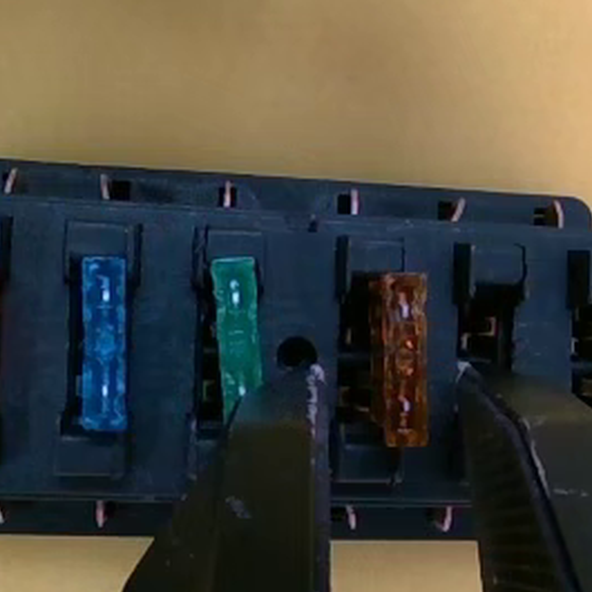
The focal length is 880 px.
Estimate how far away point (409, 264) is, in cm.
11.3
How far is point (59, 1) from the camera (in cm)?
12.8
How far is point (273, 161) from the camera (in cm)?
13.4
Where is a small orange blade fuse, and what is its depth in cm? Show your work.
Position in the image: (396, 293)
Endpoints: (398, 273), (401, 445)
Span in pixels = sqrt((401 - 398)**2 + (445 - 273)**2) = 172 px
True span ~ 2.1 cm
Depth = focal length * true span / span in pixels = 880 * 2.1 / 172 = 10.7 cm
